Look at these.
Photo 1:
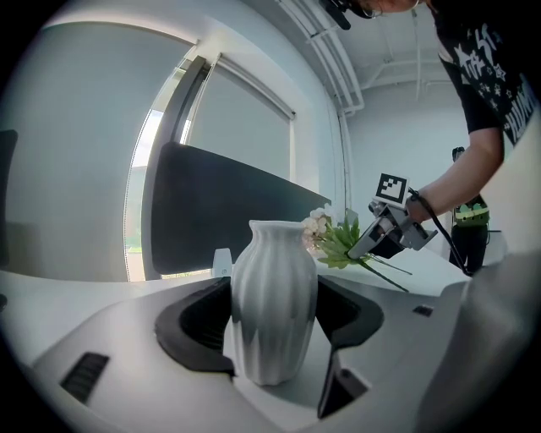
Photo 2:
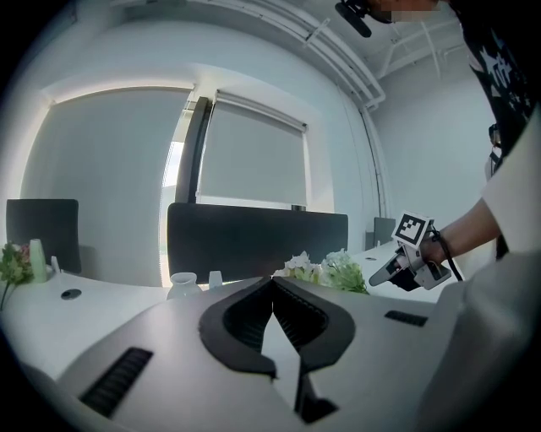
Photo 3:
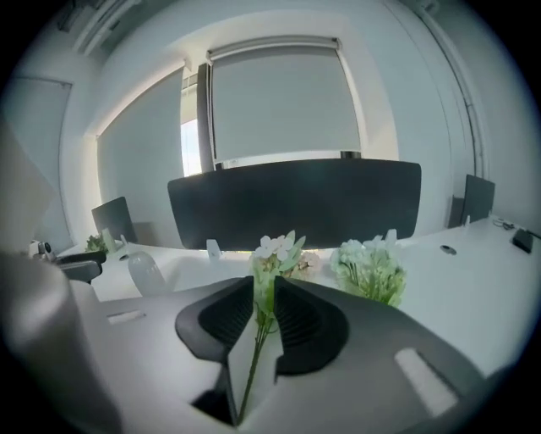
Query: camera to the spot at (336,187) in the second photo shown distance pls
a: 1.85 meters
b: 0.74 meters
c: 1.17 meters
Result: b: 0.74 meters
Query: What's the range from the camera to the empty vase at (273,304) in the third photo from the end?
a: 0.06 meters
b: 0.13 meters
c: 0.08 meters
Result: a: 0.06 meters
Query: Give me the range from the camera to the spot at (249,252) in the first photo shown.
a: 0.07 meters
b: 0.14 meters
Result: a: 0.07 meters
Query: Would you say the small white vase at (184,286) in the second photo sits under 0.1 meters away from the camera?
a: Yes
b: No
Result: b: No
